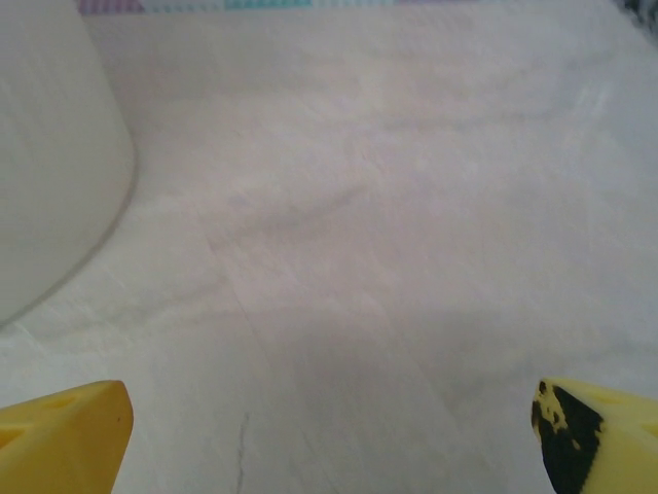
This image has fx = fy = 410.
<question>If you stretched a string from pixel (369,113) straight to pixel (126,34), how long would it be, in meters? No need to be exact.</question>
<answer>Approx. 0.25 m</answer>
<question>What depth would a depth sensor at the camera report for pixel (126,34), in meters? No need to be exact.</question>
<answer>Approx. 0.36 m</answer>
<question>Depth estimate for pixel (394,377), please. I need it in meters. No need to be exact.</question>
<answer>Approx. 0.17 m</answer>
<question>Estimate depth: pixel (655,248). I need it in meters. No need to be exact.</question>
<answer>Approx. 0.21 m</answer>
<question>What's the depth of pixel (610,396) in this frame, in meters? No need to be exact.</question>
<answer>Approx. 0.08 m</answer>
